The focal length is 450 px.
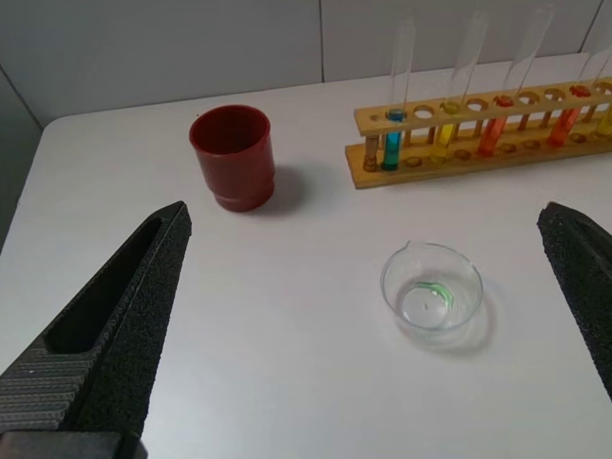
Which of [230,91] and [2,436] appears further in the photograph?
[230,91]

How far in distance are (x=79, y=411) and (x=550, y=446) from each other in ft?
1.239

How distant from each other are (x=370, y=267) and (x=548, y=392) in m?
0.190

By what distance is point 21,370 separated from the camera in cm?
7.4

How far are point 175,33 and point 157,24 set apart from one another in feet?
0.076

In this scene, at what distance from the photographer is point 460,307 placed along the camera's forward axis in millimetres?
416

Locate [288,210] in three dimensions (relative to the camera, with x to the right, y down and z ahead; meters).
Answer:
(-0.018, -0.021, 0.503)

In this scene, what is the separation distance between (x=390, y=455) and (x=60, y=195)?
0.457 metres

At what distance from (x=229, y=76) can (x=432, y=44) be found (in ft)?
0.950

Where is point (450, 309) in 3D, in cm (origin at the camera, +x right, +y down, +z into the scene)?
(13.5, 7.5, 41.5)

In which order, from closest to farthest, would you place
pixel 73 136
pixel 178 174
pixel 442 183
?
pixel 442 183
pixel 178 174
pixel 73 136

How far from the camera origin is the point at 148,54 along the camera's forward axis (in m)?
0.588

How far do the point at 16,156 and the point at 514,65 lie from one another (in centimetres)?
75.3

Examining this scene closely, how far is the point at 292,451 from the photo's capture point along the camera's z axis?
1.160 ft

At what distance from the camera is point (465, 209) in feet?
1.602

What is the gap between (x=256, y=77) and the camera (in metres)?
0.637

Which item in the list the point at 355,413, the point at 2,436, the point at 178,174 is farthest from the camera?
the point at 178,174

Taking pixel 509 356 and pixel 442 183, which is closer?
pixel 509 356

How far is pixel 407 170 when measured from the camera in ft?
1.686

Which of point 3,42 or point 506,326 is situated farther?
point 3,42

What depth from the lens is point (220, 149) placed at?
510 millimetres

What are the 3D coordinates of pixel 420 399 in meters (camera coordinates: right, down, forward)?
(0.095, 0.142, 0.370)

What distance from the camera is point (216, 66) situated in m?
0.616
